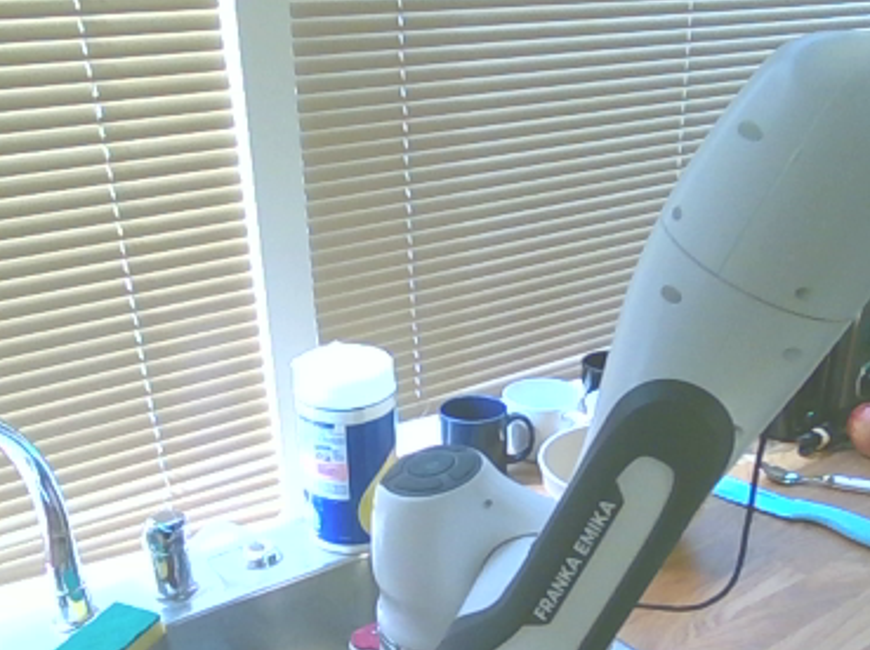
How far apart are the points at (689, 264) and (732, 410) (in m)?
0.073
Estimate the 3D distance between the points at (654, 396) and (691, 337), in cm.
3.4
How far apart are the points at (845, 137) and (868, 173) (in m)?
0.019
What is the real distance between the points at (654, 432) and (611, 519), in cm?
5.1
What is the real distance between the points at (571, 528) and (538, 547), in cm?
2.4
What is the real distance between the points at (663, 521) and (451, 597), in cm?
20.0
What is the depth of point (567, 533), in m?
0.478
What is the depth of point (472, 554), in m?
0.612
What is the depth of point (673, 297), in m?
0.454
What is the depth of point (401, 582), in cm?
62.4
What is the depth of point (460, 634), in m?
0.532
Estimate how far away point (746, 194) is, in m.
0.417
